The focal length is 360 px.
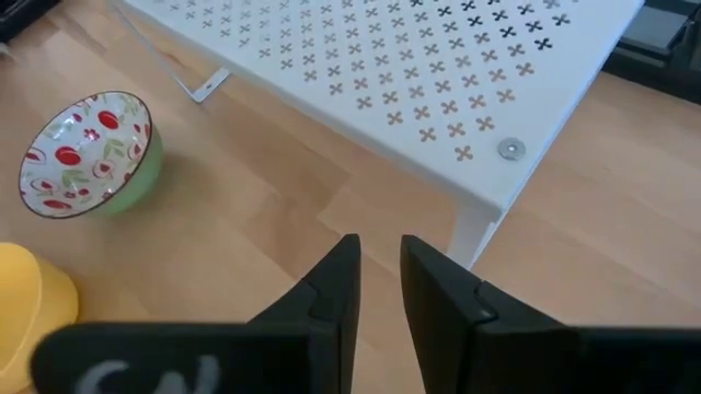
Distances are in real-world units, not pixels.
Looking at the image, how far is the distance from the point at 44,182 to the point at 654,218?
1.644ft

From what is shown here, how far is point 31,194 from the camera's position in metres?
0.32

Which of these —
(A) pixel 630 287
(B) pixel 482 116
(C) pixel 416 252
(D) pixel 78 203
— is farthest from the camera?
(D) pixel 78 203

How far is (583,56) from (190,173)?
326mm

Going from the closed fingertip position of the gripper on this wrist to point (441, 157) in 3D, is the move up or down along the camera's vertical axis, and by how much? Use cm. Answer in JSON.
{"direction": "up", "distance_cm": 3.5}

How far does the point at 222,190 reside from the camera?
32.6cm

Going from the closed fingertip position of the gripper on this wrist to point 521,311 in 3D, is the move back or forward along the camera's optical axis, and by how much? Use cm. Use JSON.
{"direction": "back", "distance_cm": 4.6}

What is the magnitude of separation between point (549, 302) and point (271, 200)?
0.22 m

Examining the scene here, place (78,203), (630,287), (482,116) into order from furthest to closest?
(78,203) → (630,287) → (482,116)

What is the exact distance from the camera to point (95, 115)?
1.221ft

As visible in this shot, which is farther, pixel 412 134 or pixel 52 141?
pixel 52 141

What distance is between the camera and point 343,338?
0.06m

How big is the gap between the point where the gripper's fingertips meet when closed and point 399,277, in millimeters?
153

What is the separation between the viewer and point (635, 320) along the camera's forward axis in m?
0.21

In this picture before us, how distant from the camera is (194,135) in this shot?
37.4cm

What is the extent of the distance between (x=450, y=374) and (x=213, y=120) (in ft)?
1.20

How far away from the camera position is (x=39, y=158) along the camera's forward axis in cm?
34.5

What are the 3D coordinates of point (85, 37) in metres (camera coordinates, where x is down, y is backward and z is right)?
(-0.238, -0.520, -0.385)

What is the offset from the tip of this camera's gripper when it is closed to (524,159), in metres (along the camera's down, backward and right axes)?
(-0.034, -0.023, 0.056)

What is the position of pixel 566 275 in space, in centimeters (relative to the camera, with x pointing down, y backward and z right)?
(4.9, -22.8, 14.2)

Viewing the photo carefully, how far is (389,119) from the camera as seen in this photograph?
152mm

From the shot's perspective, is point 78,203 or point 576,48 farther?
point 78,203

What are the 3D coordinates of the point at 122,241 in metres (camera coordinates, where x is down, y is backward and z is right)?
(0.039, -0.325, -0.207)

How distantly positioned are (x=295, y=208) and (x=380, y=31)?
0.538 feet

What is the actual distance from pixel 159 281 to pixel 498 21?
0.994ft

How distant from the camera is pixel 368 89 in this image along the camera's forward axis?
0.533ft

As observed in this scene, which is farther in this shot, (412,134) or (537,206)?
(537,206)
